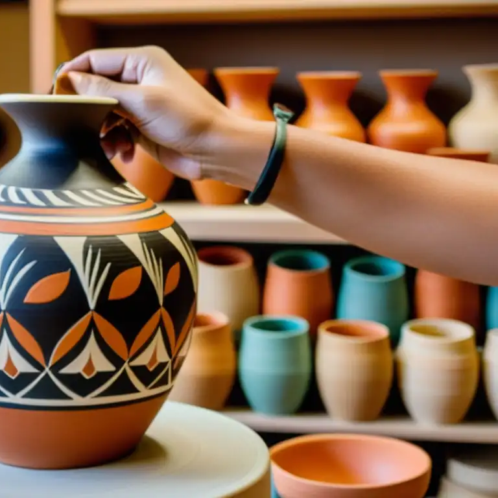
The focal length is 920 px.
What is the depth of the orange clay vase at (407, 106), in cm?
172.9
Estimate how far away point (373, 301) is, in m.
1.709
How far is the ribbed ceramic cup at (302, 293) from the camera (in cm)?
172.9
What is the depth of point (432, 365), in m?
1.613
